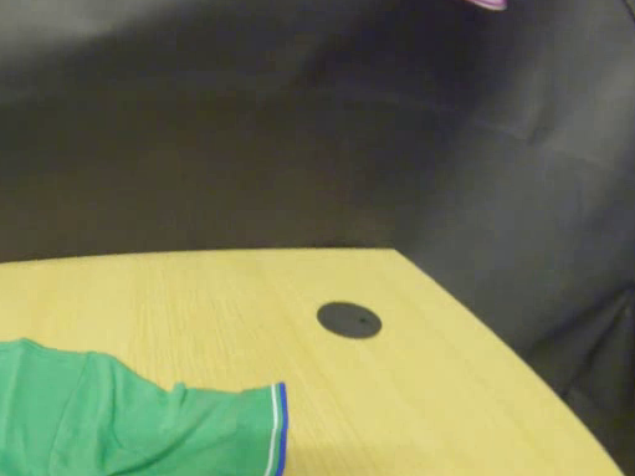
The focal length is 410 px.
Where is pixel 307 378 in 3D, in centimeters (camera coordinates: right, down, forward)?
(-0.4, 10.1, 24.1)

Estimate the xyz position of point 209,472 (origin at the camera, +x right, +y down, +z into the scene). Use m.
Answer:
(-0.044, 0.116, 0.141)

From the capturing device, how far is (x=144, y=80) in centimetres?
27.8

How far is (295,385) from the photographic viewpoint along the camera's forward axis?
0.232 metres

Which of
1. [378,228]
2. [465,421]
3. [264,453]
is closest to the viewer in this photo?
[264,453]

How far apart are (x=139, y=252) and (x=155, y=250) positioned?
0.017 meters

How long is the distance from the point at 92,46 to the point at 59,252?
8.97 inches

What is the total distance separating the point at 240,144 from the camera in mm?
341

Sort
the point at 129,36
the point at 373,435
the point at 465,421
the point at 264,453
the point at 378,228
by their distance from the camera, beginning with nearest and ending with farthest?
the point at 264,453 → the point at 373,435 → the point at 465,421 → the point at 129,36 → the point at 378,228

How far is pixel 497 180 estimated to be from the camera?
1.396ft

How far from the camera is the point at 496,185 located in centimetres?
42.8

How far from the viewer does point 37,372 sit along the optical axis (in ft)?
0.593

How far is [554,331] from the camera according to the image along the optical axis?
48.6cm

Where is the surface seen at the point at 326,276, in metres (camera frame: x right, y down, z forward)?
(0.009, 0.042, 0.388)

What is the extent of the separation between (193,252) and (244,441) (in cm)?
26.0

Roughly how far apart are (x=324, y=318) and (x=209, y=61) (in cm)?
25.5

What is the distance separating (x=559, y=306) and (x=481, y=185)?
220mm

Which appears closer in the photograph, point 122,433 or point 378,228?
point 122,433

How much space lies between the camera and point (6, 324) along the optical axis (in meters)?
0.225

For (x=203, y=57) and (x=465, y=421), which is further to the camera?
(x=203, y=57)

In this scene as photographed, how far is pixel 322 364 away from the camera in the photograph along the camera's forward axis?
25.9cm

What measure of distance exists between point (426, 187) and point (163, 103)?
27.7 centimetres

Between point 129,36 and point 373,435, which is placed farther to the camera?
point 129,36
